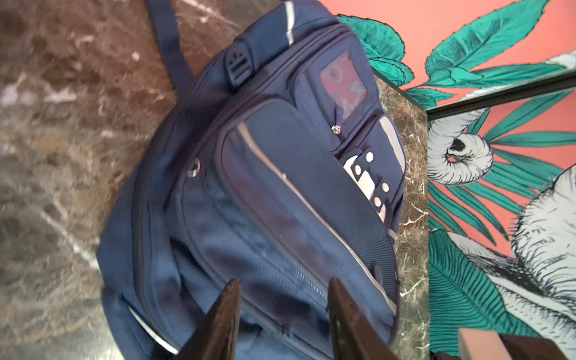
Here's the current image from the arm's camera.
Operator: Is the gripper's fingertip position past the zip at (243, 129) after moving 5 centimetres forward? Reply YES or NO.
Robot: NO.
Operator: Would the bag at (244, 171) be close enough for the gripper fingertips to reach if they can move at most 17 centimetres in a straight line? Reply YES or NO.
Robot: YES.
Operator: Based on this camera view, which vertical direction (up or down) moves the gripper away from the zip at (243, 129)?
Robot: Down.
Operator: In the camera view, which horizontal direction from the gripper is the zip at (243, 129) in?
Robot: Left.
